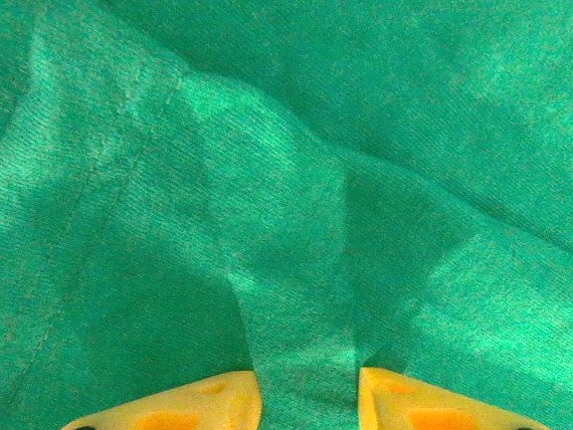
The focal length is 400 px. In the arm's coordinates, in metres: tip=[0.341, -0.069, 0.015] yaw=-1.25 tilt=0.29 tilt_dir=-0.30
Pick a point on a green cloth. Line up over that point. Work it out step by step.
Green cloth: at (303, 332)
Going straight down, the gripper lands at: (304, 390)
Offset right in the picture ≈ -0.001 m
Offset up in the picture ≈ 0.017 m
Picture right, in the arm's axes = (cos(yaw), sin(yaw)) = (cos(-1.25), sin(-1.25)) = (0.315, -0.949)
Picture up, in the arm's axes = (-sin(yaw), cos(yaw)) = (0.949, 0.315)
Move = offset right × picture right + offset up × picture up = -0.001 × (0.315, -0.949) + 0.017 × (0.949, 0.315) = (0.016, 0.006) m
Goal = tip + move = (0.341, -0.069) + (0.016, 0.006) = (0.357, -0.063) m
Distance to move = √(0.016² + 0.006²) = 0.017 m
Lined up already (within 0.02 m)? 0.017 < 0.02, so yes
